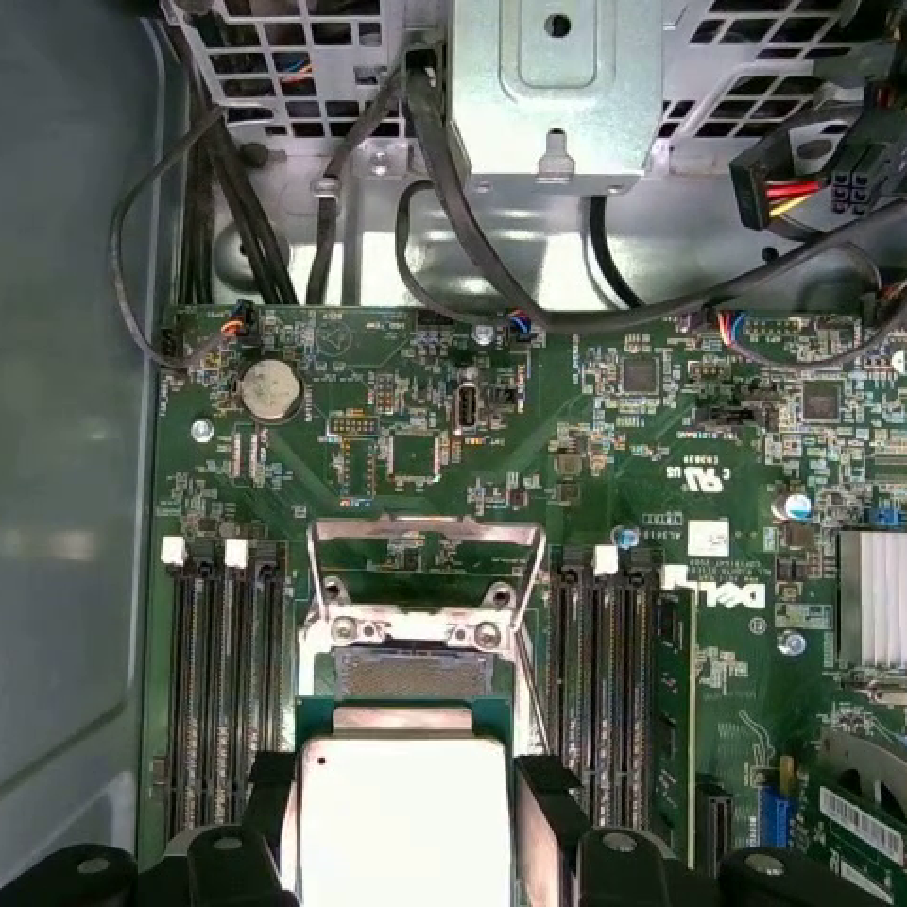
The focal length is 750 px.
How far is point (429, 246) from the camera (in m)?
0.27
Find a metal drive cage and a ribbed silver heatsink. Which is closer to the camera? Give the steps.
Metal drive cage: at (558, 78), depth ≈ 17.2 cm
Ribbed silver heatsink: at (898, 598), depth ≈ 22.9 cm
Depths: 17.2 < 22.9
Answer: metal drive cage
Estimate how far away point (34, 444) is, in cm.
18.0
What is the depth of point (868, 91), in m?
0.17
